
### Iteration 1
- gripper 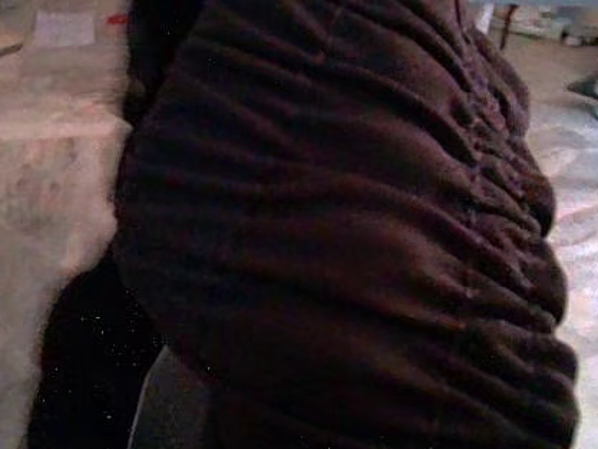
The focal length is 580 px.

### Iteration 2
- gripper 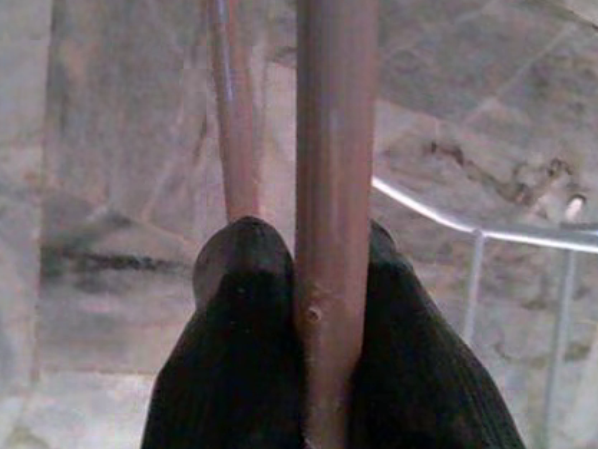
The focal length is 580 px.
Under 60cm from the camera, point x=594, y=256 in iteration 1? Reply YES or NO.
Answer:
NO
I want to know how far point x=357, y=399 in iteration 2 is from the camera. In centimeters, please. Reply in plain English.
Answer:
Measured from the camera, point x=357, y=399 in iteration 2 is 6.7cm away.
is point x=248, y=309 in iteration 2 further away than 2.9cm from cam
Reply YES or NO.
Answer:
YES
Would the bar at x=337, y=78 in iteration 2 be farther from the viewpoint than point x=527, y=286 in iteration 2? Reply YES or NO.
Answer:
NO
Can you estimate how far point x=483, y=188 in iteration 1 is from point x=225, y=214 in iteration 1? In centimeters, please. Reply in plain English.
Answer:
The estimated distance from point x=483, y=188 in iteration 1 to point x=225, y=214 in iteration 1 is 3.2cm.
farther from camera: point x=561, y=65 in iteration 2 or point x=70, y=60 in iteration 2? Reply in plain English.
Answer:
Between point x=561, y=65 in iteration 2 and point x=70, y=60 in iteration 2, the more distant from the lens is point x=561, y=65 in iteration 2.
